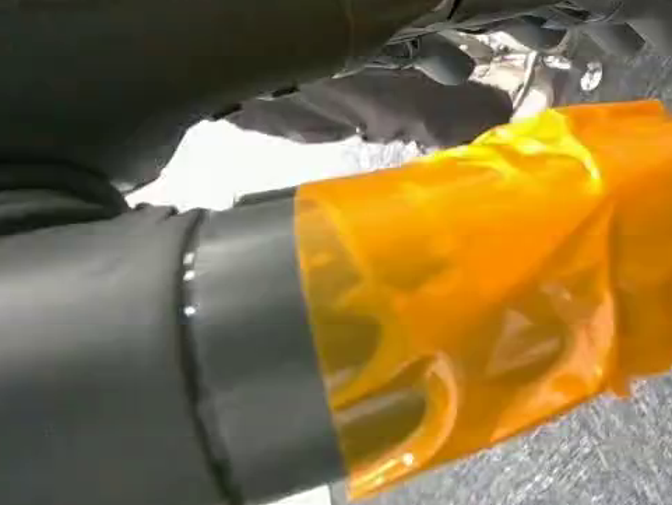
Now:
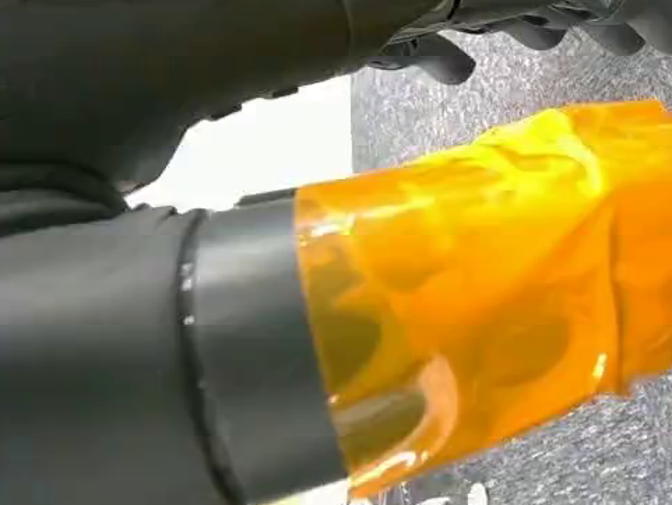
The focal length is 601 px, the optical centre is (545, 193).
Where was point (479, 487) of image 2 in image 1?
out of view
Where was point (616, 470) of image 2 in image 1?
out of view
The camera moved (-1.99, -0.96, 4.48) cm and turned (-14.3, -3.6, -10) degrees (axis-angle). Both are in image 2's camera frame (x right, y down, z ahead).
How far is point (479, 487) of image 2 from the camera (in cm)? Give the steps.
Match in image 1: out of view, so can't triangulate
Estimated depth ≈ 87.6 cm
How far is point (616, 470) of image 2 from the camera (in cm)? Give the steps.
Match in image 1: out of view, so can't triangulate
Estimated depth ≈ 69.1 cm
